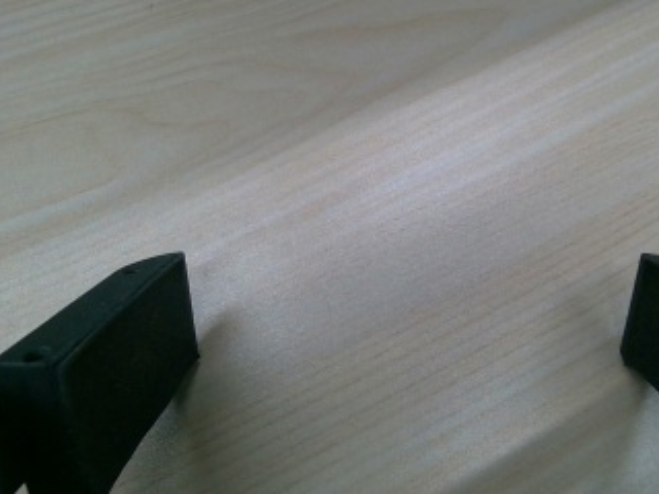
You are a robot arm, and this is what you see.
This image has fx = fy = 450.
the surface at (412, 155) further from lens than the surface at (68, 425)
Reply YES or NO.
YES

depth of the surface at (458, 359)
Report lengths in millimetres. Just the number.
125

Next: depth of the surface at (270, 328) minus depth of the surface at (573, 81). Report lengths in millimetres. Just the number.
-34

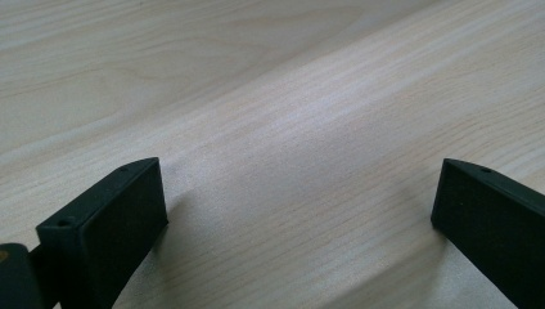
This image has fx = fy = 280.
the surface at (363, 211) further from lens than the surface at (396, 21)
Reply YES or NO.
NO

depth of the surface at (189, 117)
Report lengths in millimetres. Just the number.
153

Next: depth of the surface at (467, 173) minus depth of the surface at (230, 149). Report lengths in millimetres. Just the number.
-60

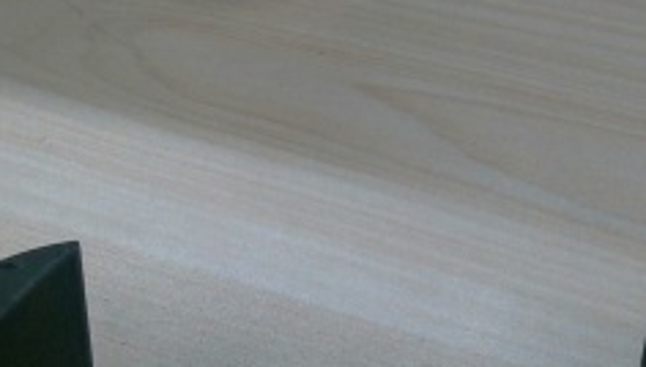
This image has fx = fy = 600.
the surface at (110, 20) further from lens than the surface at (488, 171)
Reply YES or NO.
YES

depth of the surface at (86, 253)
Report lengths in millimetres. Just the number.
173

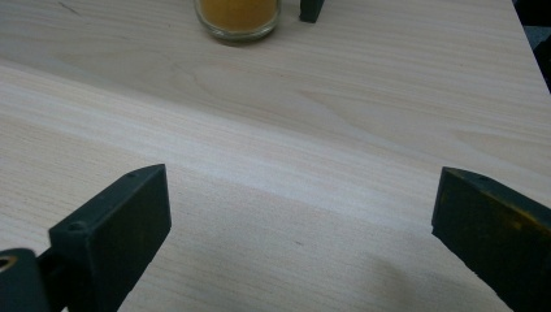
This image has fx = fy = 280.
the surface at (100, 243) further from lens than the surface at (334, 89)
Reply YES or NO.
NO

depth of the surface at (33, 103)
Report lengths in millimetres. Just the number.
213

